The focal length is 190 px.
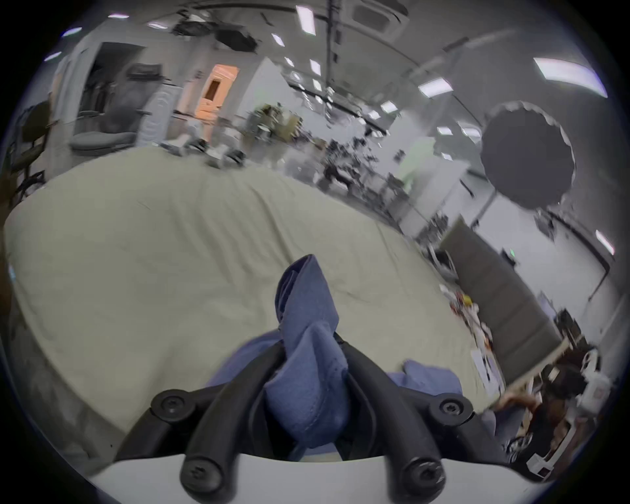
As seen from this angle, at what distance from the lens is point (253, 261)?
0.382m

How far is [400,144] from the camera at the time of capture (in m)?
5.033

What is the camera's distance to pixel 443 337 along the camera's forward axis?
48.6 centimetres

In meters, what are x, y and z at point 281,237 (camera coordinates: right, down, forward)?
(-0.094, -0.044, 0.511)

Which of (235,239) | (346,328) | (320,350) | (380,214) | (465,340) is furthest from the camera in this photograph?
(380,214)

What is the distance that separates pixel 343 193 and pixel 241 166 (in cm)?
293.7

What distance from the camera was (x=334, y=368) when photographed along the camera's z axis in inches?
2.90

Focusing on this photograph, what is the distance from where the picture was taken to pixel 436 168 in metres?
2.893

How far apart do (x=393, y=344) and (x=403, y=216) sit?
369.5cm

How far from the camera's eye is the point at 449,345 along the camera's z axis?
0.465 metres

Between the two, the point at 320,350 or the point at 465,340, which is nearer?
the point at 320,350

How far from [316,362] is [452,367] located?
58.8cm

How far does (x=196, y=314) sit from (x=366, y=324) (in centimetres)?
33.9

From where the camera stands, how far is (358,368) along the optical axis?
0.069m

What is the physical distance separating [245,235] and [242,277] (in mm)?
144

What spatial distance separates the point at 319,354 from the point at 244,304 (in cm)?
24.5

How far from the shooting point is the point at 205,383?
6.58 inches

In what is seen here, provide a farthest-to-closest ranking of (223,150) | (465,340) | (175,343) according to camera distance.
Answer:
(223,150) > (465,340) > (175,343)

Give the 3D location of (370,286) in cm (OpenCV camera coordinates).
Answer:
(16.2, 9.9, 52.3)

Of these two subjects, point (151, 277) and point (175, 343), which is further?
point (151, 277)

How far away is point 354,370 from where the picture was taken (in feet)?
0.227

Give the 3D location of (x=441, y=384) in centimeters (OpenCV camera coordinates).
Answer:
(30.9, 32.1, 30.9)
